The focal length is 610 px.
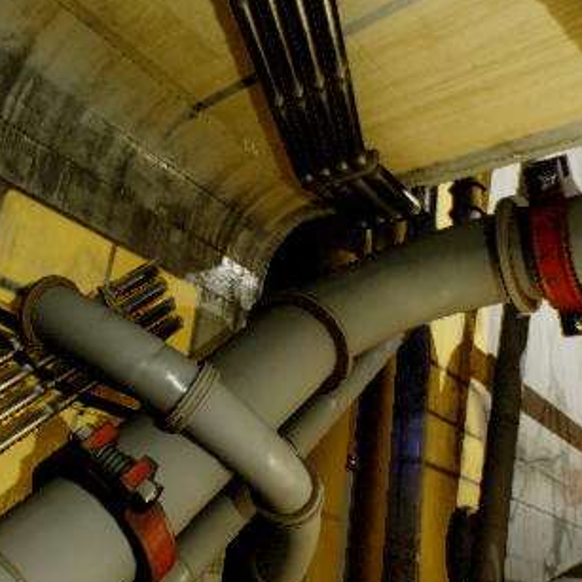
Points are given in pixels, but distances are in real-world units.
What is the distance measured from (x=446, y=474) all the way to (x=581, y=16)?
431 cm

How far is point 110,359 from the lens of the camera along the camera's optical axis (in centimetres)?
227

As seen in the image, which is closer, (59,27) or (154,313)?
(59,27)

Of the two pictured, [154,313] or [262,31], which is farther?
[154,313]

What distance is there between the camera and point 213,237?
3.75 m

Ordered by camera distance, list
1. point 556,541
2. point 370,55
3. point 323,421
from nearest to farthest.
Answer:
point 370,55 < point 323,421 < point 556,541

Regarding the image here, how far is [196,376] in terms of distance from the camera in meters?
2.34

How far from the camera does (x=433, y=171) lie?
11.7 feet

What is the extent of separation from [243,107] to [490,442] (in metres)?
4.21

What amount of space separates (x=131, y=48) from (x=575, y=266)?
2.38 meters

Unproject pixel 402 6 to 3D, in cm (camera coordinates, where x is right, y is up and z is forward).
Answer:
(40, 110, 256)

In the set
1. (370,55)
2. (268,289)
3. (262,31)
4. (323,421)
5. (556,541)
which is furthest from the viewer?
(556,541)

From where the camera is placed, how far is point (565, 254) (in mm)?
3252

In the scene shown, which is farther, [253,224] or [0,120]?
[253,224]

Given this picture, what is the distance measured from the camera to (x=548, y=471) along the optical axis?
8.20m

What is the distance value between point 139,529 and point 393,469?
403 centimetres

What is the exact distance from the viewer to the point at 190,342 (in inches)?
137

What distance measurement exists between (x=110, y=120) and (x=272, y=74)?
0.89m

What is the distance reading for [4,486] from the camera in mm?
2419

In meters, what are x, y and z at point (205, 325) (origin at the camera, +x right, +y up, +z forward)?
(-0.53, -0.21, 3.61)

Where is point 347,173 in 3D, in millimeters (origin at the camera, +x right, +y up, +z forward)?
(266, 624, 3431)

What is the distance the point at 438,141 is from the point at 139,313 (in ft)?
5.76

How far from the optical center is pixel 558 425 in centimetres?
874
